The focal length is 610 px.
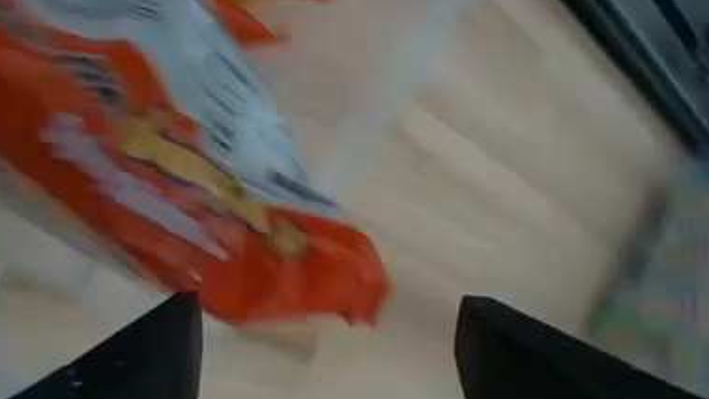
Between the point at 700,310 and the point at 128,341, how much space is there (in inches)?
23.43

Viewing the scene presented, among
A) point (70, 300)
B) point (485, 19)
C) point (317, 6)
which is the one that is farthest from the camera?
point (485, 19)

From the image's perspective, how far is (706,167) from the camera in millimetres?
640

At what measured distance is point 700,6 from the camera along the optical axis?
2.550 metres

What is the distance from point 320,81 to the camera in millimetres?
359

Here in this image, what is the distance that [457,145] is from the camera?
0.445 m

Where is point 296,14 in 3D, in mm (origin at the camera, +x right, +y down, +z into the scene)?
(-33, -103, 340)

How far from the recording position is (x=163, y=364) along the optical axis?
0.077m

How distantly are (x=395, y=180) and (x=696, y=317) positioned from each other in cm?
33.1

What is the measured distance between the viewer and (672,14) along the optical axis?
2421mm

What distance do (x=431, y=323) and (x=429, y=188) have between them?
10.6cm

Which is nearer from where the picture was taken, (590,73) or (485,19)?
(485,19)

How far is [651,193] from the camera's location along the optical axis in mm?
639

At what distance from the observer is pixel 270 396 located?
382mm

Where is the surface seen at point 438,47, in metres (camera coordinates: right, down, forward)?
(0.054, -0.100, 0.414)

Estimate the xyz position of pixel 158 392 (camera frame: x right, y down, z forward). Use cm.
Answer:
(-2.5, 2.5, 7.5)

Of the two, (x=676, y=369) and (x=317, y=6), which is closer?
(x=317, y=6)

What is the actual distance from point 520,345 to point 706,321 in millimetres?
556

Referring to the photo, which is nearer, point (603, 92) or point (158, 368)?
point (158, 368)

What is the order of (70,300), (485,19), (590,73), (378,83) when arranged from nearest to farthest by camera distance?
(70,300), (378,83), (485,19), (590,73)

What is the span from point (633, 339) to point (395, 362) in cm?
26.2

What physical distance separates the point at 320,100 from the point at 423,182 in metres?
0.107

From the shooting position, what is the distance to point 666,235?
62.7 cm
